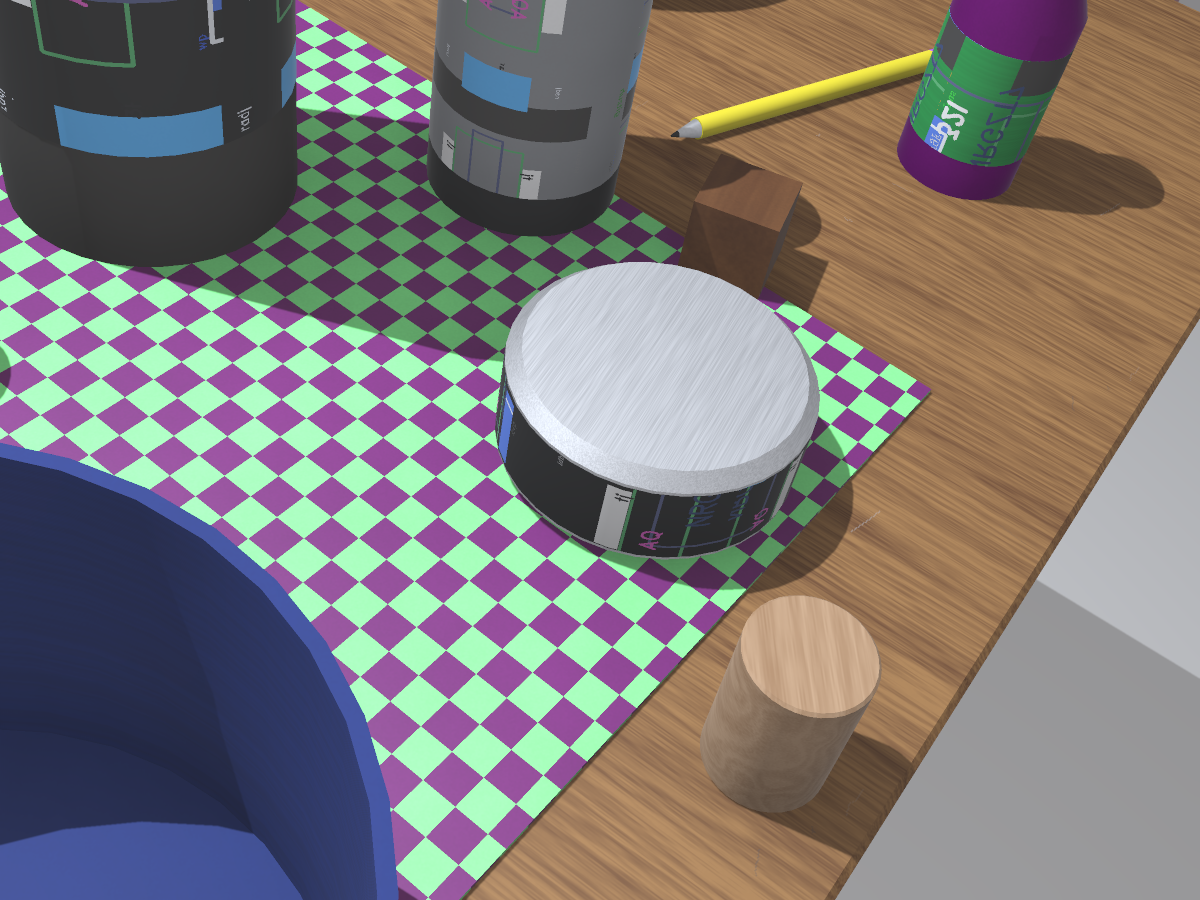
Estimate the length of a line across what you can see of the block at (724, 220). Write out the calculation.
True span ≈ 3.0 cm
Endpoints: (692, 209), (783, 242)
Span in pixels = √((783 − 692)² + (242 − 209)²) = 97 px
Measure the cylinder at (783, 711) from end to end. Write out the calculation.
True span ≈ 5.3 cm
Endpoints: (738, 802), (837, 605)
Span in pixels = √((837 − 738)² + (802 − 605)²) = 220 px
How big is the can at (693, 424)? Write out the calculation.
True span ≈ 8.1 cm
Endpoints: (504, 356), (800, 463)
Span in pixels = √((800 − 504)² + (463 − 356)²) = 315 px
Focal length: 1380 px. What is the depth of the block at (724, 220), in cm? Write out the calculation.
Depth = focal length × true span ÷ span in pixels = 1380 × 3.0 ÷ 97 = 42.7 cm
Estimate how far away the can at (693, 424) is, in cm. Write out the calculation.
Depth = focal length × true span ÷ span in pixels = 1380 × 8.1 ÷ 315 = 35.5 cm
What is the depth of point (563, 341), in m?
0.361
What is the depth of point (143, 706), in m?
0.283
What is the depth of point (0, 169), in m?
0.424
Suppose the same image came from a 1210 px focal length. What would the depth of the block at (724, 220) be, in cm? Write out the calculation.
Depth = focal length × true span ÷ span in pixels = 1210 × 3.0 ÷ 97 = 37.4 cm
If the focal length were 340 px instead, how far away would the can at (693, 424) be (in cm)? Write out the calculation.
Depth = focal length × true span ÷ span in pixels = 340 × 8.1 ÷ 315 = 8.7 cm
